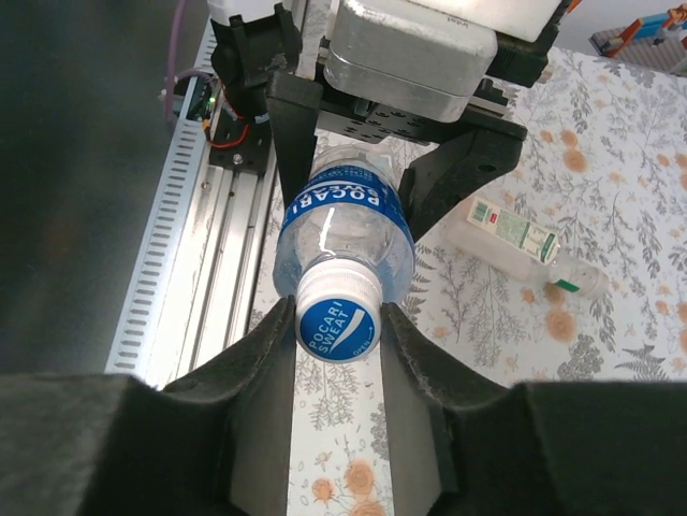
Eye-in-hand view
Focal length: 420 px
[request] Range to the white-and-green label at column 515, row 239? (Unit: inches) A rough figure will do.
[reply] About 19 inches from the camera.
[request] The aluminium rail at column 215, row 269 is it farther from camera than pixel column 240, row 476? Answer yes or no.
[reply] Yes
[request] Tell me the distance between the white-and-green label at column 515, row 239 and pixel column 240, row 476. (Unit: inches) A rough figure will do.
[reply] ~19 inches
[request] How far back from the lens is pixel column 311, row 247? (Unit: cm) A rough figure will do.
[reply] 16 centimeters from the camera.
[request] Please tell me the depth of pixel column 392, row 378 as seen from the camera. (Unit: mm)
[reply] The depth is 102 millimeters.
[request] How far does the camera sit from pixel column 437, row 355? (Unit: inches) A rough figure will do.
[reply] Around 4 inches.
